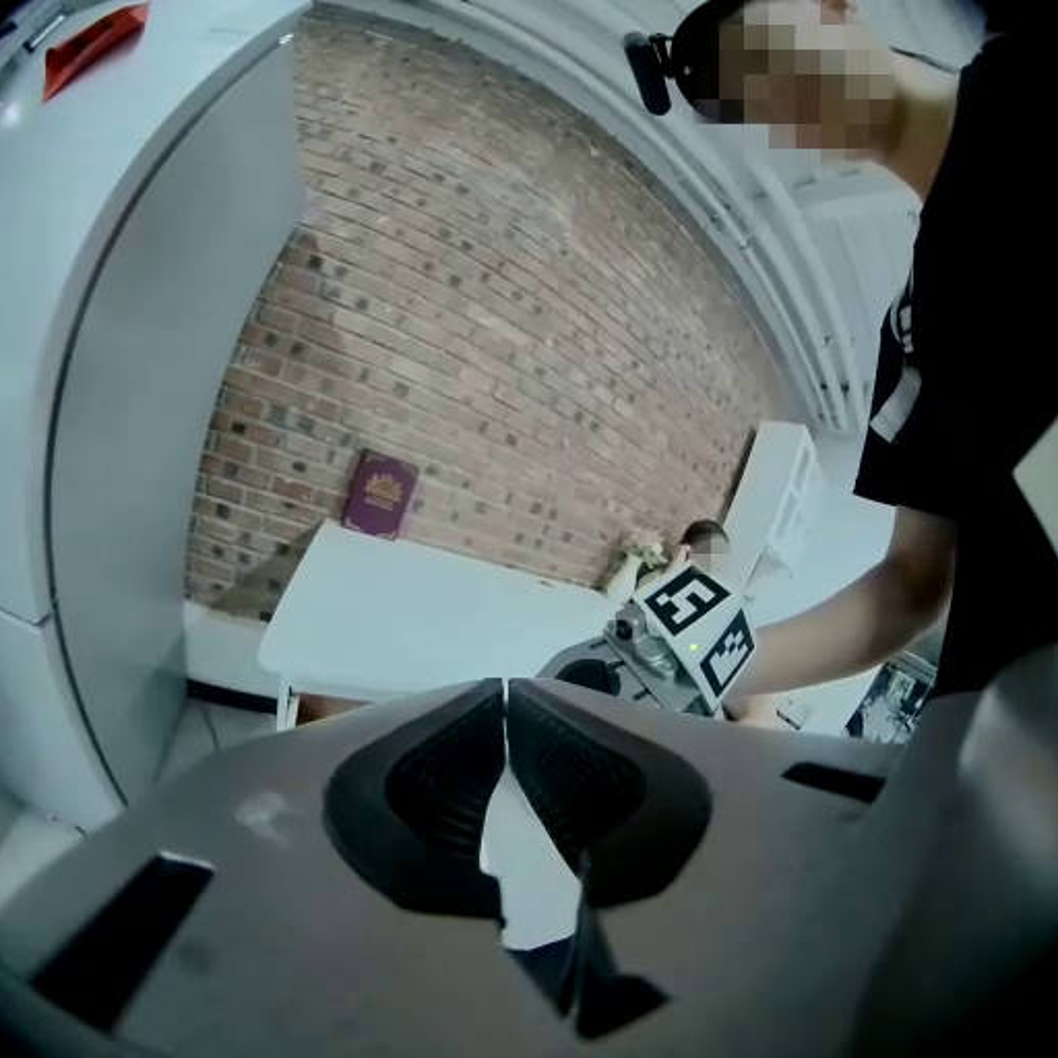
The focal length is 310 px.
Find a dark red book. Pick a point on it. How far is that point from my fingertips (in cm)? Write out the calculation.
Where the fingertips would meet: at (520, 671), depth: about 11.0 cm
Dark red book: at (379, 496), depth: about 80.1 cm
Forward = object depth - fingertip depth = 80.1 - 11.0 = 69.1 cm
Right of the fingertips: about -32.7 cm
Down from the fingertips: about -13.5 cm
Distance = sqrt(forward^2 + right^2 + down^2) = sqrt(69.1^2 + (-32.7)^2 + (-13.5)^2) = 77.6 cm
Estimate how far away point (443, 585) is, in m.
0.730
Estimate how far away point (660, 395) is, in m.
1.131
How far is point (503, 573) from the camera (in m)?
1.014
